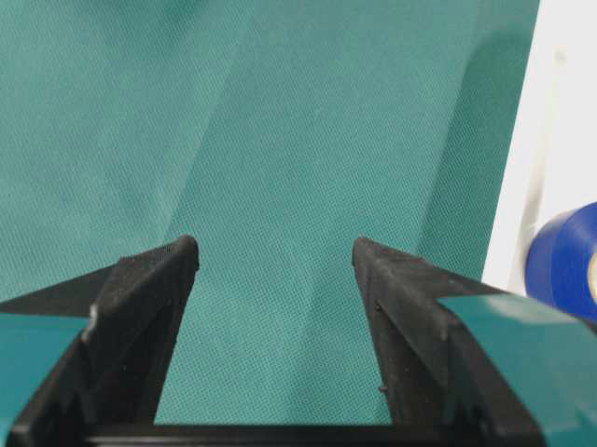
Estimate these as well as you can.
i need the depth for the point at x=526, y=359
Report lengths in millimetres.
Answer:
80
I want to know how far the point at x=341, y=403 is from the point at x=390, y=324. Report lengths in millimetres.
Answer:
134
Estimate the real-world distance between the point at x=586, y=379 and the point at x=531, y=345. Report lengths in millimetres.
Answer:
8
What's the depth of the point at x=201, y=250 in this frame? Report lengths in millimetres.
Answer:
252
